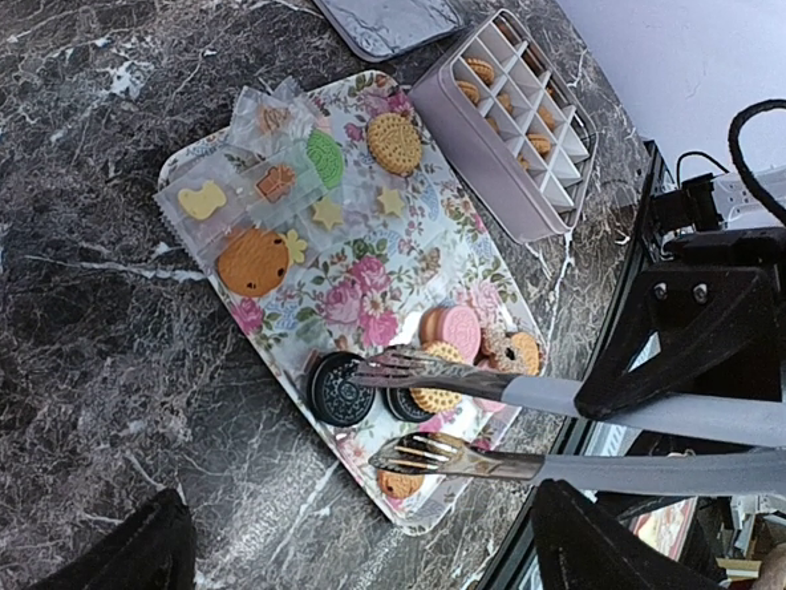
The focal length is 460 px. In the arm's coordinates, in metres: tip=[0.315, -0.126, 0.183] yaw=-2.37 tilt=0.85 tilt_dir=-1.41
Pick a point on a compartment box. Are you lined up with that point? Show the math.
Compartment box: at (471, 150)
Going straight down, the gripper lands at: (196, 437)
Gap right in the picture ≈ 0.196 m
Gap up in the picture ≈ 0.213 m
Picture right, in the arm's axes = (cos(yaw), sin(yaw)) = (cos(-2.37), sin(-2.37)) = (-0.717, -0.697)
Picture up, in the arm's axes = (-sin(yaw), cos(yaw)) = (0.697, -0.717)
Move = gap right × picture right + gap up × picture up = 0.196 × (-0.717, -0.697) + 0.213 × (0.697, -0.717) = (0.008, -0.289) m
New position = tip + move = (0.315, -0.126) + (0.008, -0.289) = (0.323, -0.415) m
Length of the move = √(0.008² + (-0.289)²) = 0.289 m
Lined up (within 0.02 m)? 0.289 ≥ 0.02, so no
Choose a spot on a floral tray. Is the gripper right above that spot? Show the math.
Floral tray: at (364, 282)
Going straight down, the gripper lands at: (196, 437)
Gap right in the picture ≈ 0.108 m
Gap up in the picture ≈ 0.099 m
Picture right, in the arm's axes = (cos(yaw), sin(yaw)) = (cos(-2.37), sin(-2.37)) = (-0.717, -0.697)
Picture up, in the arm's axes = (-sin(yaw), cos(yaw)) = (0.697, -0.717)
Move = gap right × picture right + gap up × picture up = 0.108 × (-0.717, -0.697) + 0.099 × (0.697, -0.717) = (-0.008, -0.146) m
New position = tip + move = (0.315, -0.126) + (-0.008, -0.146) = (0.307, -0.272) m
Length of the move = √((-0.008)² + (-0.146)²) = 0.146 m
Lined up (within 0.02 m)? 0.146 ≥ 0.02, so no
